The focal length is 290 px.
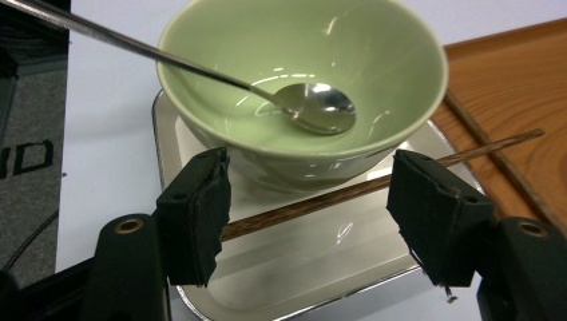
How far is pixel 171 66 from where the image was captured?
119mm

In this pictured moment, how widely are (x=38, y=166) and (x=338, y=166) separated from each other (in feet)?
3.46

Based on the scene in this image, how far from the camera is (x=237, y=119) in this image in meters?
0.17

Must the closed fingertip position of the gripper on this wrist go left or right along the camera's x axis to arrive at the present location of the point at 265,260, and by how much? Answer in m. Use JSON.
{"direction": "left", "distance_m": 0.018}

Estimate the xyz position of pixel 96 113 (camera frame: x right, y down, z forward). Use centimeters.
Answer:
(-12.0, -3.1, 18.6)

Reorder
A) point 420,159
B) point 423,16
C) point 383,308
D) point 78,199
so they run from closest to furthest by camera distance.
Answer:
point 420,159
point 383,308
point 78,199
point 423,16

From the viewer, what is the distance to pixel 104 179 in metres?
0.16

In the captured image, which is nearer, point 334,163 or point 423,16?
point 334,163

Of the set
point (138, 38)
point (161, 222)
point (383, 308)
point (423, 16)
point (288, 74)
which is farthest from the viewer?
point (423, 16)

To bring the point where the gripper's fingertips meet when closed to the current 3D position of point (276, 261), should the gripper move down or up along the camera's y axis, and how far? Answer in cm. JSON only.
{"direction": "down", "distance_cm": 4.0}

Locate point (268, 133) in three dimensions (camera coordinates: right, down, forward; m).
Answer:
(-0.009, -0.016, 0.166)

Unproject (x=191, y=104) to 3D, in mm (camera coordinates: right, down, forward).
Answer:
(-43, -26, 136)

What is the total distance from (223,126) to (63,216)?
0.09m

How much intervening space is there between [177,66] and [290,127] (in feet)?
0.23

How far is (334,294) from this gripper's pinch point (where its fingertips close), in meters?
0.05

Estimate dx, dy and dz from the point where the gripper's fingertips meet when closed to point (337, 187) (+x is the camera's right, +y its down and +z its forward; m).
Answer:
(0.020, 0.007, 0.045)

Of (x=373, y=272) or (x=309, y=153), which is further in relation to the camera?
(x=373, y=272)

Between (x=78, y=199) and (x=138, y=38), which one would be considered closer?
(x=78, y=199)

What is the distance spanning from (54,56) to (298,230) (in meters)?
1.33

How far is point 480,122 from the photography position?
187 mm

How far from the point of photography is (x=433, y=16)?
256mm

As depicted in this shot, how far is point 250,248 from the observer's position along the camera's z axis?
0.14 meters

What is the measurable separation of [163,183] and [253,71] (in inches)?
3.30

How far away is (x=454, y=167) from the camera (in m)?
0.15

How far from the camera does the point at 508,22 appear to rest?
0.26 metres

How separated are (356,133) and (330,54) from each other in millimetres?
51

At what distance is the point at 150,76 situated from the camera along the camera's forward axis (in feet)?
0.67
